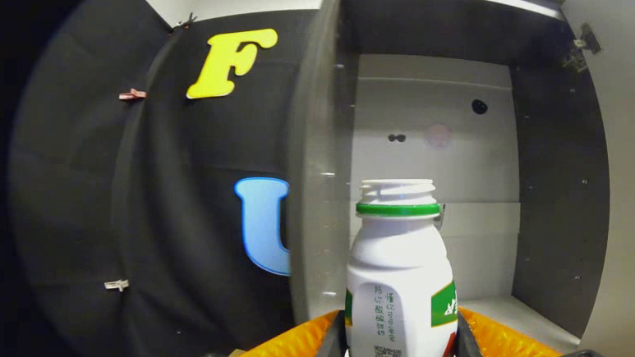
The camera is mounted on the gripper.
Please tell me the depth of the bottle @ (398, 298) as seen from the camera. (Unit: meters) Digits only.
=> 0.088
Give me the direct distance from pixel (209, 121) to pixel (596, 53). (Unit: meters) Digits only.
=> 0.894
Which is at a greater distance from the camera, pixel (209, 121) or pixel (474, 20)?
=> pixel (209, 121)
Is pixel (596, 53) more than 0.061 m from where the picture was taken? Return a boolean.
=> true
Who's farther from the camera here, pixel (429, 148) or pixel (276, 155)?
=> pixel (276, 155)
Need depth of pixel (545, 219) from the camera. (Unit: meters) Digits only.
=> 0.311
